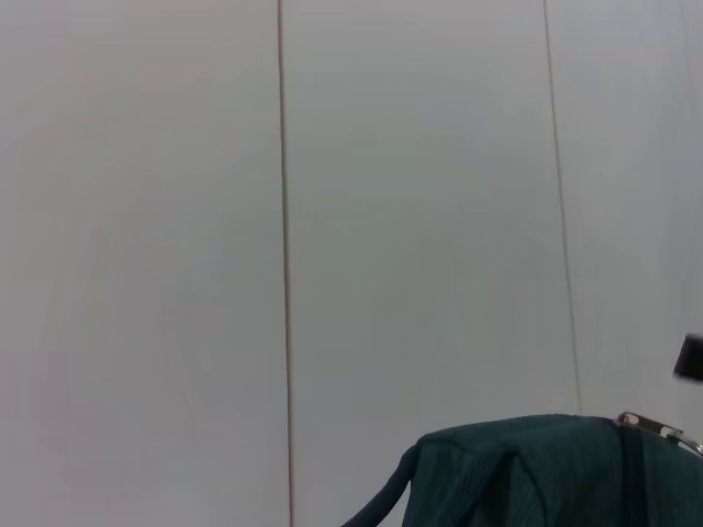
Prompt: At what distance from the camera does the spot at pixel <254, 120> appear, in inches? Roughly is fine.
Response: That's 20 in.

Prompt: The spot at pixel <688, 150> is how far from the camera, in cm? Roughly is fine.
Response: I'd estimate 99 cm.

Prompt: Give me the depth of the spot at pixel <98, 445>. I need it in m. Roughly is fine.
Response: It's roughly 0.41 m from the lens.

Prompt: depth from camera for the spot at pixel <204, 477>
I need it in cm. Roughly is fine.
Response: About 45 cm.

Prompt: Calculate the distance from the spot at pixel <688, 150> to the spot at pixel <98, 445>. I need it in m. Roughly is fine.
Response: Roughly 0.92 m.

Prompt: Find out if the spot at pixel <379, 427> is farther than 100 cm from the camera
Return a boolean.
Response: false

